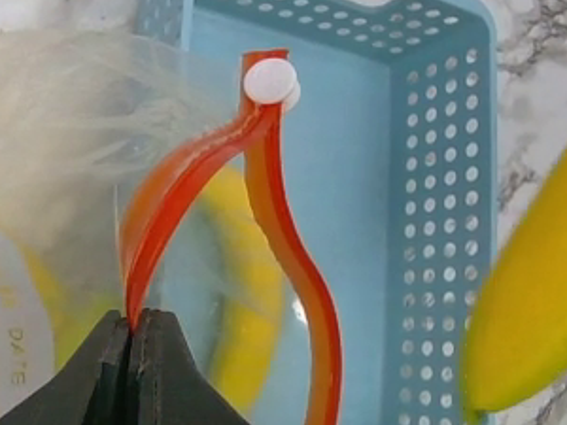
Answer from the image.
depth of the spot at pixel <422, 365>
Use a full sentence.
The spot at pixel <422, 365> sits 18.5 inches from the camera.

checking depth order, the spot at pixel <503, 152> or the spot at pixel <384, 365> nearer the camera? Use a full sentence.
Comparing the spot at pixel <503, 152> with the spot at pixel <384, 365>, the nearer to the camera is the spot at pixel <384, 365>.

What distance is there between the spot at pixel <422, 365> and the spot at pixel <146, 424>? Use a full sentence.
The distance from the spot at pixel <422, 365> to the spot at pixel <146, 424> is 15.9 inches.

